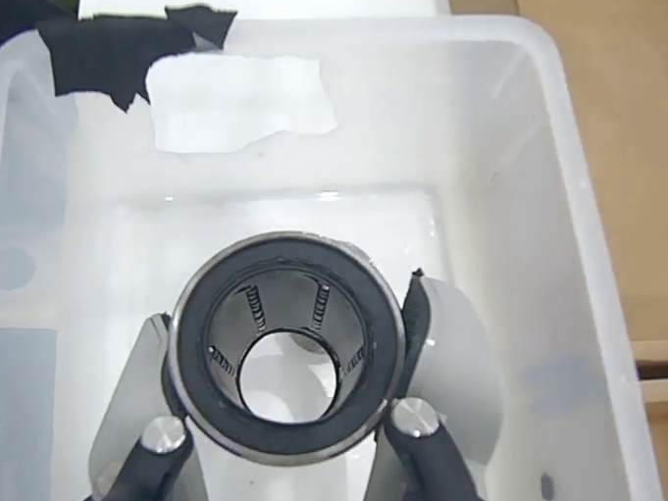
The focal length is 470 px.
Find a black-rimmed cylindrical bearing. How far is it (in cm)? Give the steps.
Location: (286, 254)
Endpoints: (169, 342), (403, 355)
Span in the image = √((403 - 169)² + (355 - 342)²) = 234 px
Real span ≈ 5.1 cm
Distance from the camera = focal length × real span / span in the image = 470 × 5.1 / 234 = 10.2 cm
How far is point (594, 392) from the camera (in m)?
0.136
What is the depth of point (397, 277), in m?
0.239
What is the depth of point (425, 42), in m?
0.164
